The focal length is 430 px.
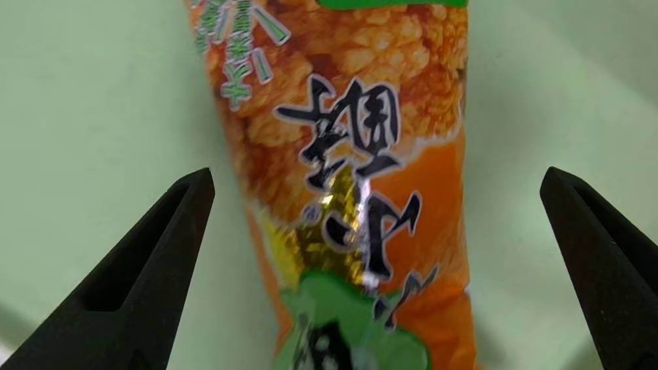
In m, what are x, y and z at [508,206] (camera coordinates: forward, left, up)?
(0.164, -0.070, -0.008)

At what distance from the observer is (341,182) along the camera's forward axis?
11.2cm

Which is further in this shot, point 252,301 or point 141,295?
point 252,301

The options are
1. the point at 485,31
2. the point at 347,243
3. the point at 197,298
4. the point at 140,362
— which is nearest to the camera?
the point at 140,362

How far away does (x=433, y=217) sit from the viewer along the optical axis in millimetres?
120

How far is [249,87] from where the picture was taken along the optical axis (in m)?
0.121

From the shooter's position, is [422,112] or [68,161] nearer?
[422,112]

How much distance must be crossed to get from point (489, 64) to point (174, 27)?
0.120 m

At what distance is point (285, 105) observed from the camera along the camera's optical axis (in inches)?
4.56

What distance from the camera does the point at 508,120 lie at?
0.527 feet

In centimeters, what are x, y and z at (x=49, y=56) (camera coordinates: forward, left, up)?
(17.2, 11.1, 5.1)

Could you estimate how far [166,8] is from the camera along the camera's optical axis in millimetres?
166

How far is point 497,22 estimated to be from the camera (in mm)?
157

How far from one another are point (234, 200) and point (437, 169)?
3.43 inches

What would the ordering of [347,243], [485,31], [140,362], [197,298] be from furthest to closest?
[197,298]
[485,31]
[347,243]
[140,362]

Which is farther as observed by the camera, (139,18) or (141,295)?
(139,18)

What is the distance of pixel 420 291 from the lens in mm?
123

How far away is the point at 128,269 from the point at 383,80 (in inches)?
2.97

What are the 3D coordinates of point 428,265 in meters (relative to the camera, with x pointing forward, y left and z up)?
(0.123, -0.029, -0.023)

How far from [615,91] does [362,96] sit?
0.108m

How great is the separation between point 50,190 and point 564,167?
0.207m

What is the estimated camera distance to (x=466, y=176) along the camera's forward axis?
6.47 inches
